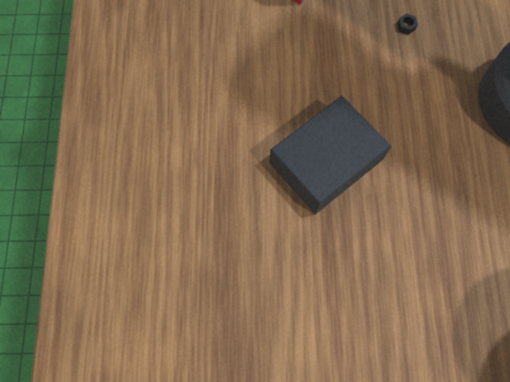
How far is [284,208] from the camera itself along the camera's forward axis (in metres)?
0.363

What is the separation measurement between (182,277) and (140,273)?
1.09 inches

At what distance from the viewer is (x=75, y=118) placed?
1.261 feet

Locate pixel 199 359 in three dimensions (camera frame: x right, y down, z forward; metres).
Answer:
(-0.034, 0.104, 0.332)

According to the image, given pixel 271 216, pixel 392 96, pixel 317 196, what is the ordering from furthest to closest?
pixel 392 96
pixel 271 216
pixel 317 196

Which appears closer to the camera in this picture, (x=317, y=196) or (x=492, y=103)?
(x=317, y=196)

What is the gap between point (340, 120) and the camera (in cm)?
35.6

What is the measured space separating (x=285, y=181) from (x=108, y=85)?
0.487 ft

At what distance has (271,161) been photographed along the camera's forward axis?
36.6 centimetres

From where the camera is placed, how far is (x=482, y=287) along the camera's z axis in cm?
34.7

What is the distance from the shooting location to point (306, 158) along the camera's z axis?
1.140 ft

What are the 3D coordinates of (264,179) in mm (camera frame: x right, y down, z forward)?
(6, -8, 370)

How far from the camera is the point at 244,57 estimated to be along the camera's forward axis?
40.1cm

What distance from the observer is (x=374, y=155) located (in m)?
0.348

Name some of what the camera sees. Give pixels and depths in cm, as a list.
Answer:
- box [328, 153]: 34.9 cm

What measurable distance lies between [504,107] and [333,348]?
194mm

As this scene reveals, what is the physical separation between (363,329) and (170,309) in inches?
4.85

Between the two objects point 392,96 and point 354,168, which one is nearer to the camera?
point 354,168
